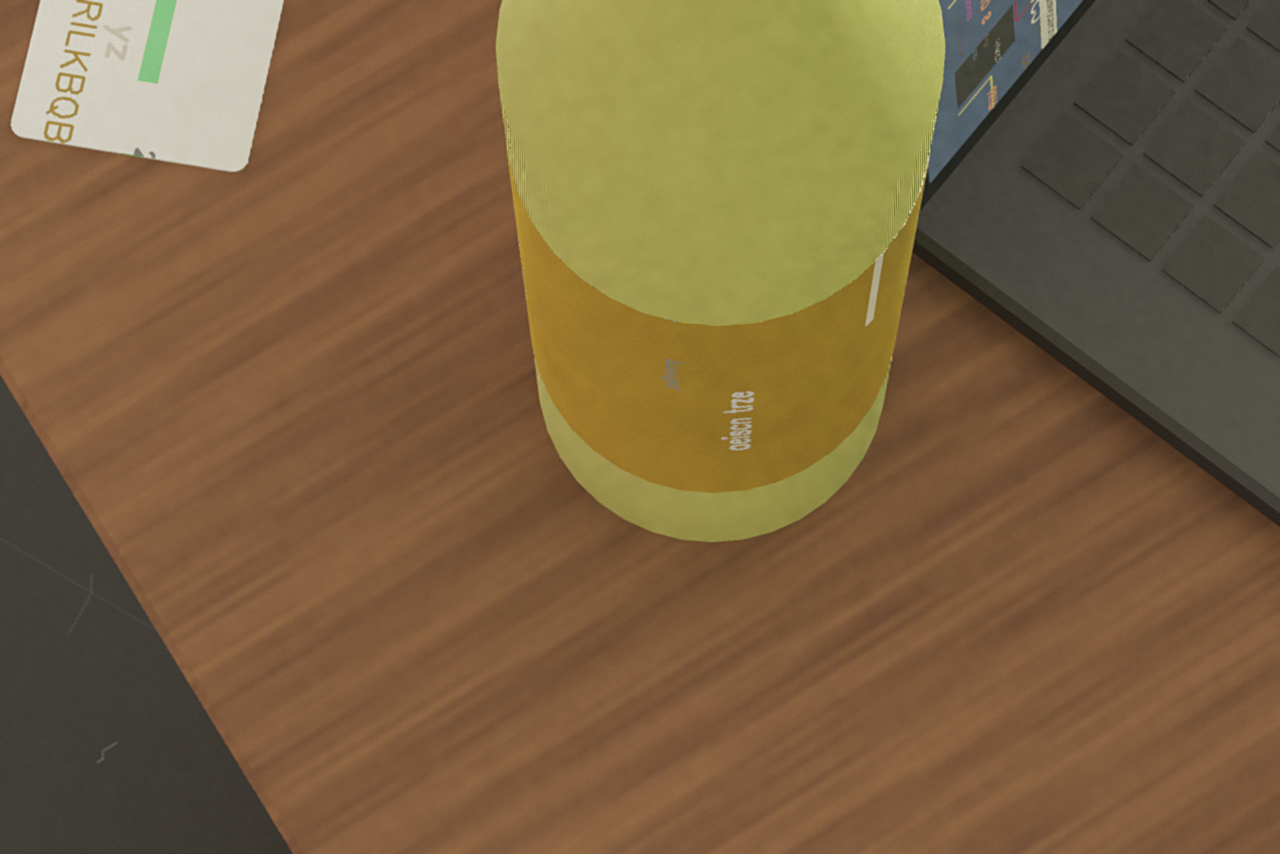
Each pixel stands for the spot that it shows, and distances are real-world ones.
Compute the norm of the vector from the point at (239, 537) to the point at (547, 354). Approximately 102 millimeters
Estimate the distance that separates the point at (679, 468) and the point at (145, 755). Approximately 950 millimeters
If I drew a straight line from the point at (1145, 359) to the point at (967, 230), how long would it be? Approximately 48 millimeters
What's the camera depth reading for the point at (1145, 359)? Approximately 776 millimeters
Need the farther of the point at (145, 755) and the point at (502, 187) from the camera. The point at (145, 755)
What's the depth of the point at (967, 230) in this frame? Approximately 785 millimeters
